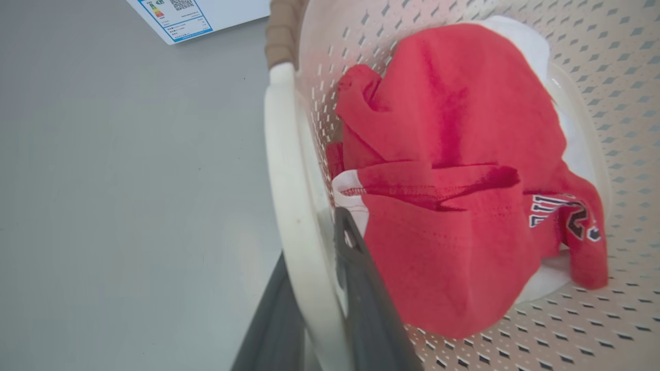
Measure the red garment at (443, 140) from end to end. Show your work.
Actual span ~ 17.3 cm
Edge pixels: (398, 45), (518, 294)
Span in pixels = sqrt((518 - 398)**2 + (294 - 45)**2) = 276 px
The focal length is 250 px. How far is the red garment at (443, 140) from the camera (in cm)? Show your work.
Distance = focal length * actual span / span in pixels = 250 * 17.3 / 276 = 15.7 cm
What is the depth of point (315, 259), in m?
0.06
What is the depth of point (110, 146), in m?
0.23
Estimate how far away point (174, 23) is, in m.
0.18
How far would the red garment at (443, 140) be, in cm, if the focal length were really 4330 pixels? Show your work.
Distance = focal length * actual span / span in pixels = 4330 * 17.3 / 276 = 271.4 cm
